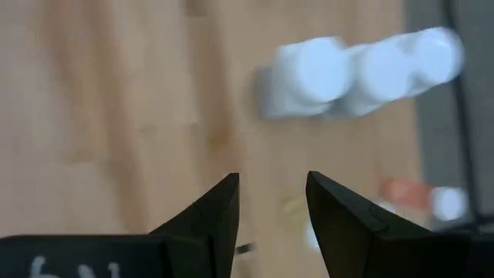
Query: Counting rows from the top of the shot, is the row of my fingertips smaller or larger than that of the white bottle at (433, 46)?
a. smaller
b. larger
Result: b
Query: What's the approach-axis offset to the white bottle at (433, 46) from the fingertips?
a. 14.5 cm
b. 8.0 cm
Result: b
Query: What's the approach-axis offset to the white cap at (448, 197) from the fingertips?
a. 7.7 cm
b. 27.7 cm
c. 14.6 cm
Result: a
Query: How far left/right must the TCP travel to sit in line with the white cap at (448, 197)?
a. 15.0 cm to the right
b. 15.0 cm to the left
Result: a
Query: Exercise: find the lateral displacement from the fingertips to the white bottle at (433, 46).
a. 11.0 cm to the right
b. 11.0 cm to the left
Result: a
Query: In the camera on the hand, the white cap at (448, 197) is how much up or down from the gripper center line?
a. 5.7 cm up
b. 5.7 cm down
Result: b
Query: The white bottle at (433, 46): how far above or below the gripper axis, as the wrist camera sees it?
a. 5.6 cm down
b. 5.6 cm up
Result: b
